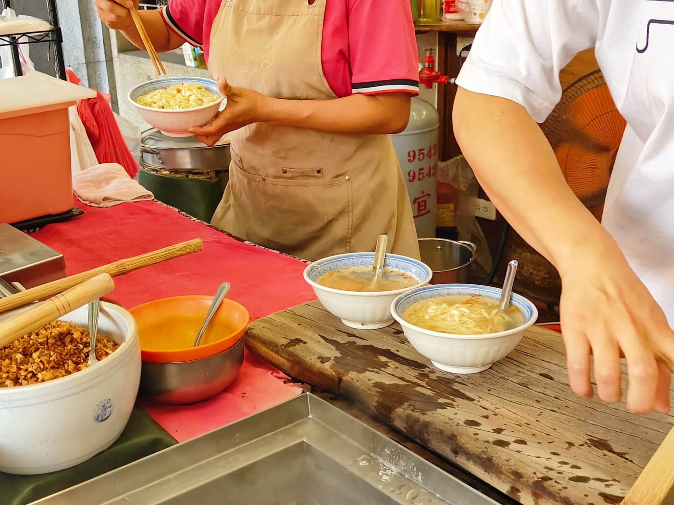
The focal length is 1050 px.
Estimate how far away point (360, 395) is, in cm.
119.4
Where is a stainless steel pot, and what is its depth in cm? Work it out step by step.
Position in the image: (191, 377)
Endpoints: (140, 390), (243, 363)
Size in the image = √((243 − 140)² + (390 − 363)²) = 106 px
True size ≈ 12.0 cm
Depth = focal length × true size / size in the image = 1050 × 12.0 / 106 = 118.9 cm
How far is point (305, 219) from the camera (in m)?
1.931
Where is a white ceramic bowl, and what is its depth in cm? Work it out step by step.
Position in the image: (461, 345)
Endpoints: (396, 319), (521, 337)
Size in the image = √((521 − 396)² + (337 − 319)²) = 126 px
True size ≈ 14.3 cm
Depth = focal length × true size / size in the image = 1050 × 14.3 / 126 = 119.2 cm
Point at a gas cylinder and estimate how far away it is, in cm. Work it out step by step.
Position in the image: (420, 162)
Endpoints: (418, 96), (423, 236)
Size in the image = √((423 − 418)² + (236 − 96)²) = 140 px
True size ≈ 37.6 cm
Depth = focal length × true size / size in the image = 1050 × 37.6 / 140 = 282.0 cm
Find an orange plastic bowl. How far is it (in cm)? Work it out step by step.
Position in the image: (183, 327)
Endpoints: (139, 332), (248, 320)
Size in the image = √((248 − 139)² + (332 − 320)²) = 110 px
True size ≈ 13.5 cm
Depth = focal length × true size / size in the image = 1050 × 13.5 / 110 = 128.9 cm
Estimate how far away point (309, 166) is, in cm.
189.2
